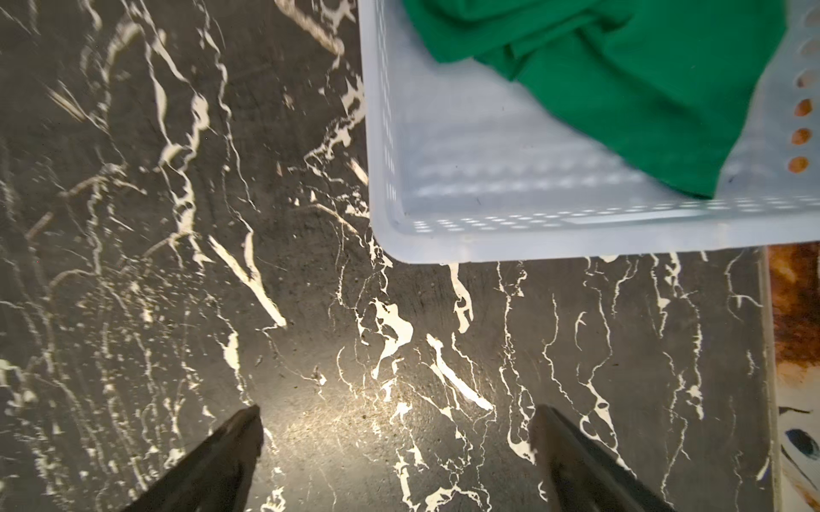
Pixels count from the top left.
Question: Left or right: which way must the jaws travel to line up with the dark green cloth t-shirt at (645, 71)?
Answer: right

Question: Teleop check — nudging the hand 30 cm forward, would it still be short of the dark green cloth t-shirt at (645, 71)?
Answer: no

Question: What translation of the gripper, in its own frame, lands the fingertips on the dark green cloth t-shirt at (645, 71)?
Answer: right: 15.0 cm; up: 10.6 cm; forward: 14.4 cm

